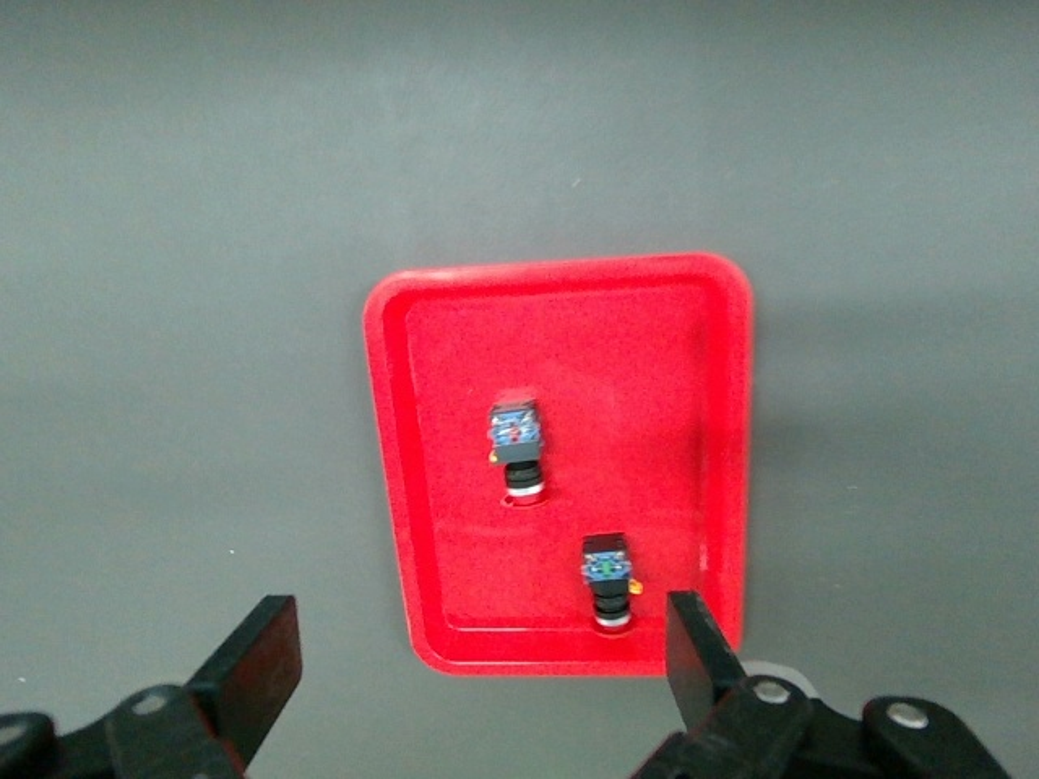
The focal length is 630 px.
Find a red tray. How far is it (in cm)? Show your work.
Position in the image: (629, 348)
Opposite edges: (387, 478), (745, 460)
Span in pixels = sqrt((745 - 387)^2 + (478 - 460)^2) = 358 px
True span: about 26.2 cm
Depth = focal length * true span / span in pixels = 630 * 26.2 / 358 = 46.1 cm
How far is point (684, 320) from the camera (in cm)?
44.1
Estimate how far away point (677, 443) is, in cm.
46.8
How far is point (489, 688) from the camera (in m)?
0.547
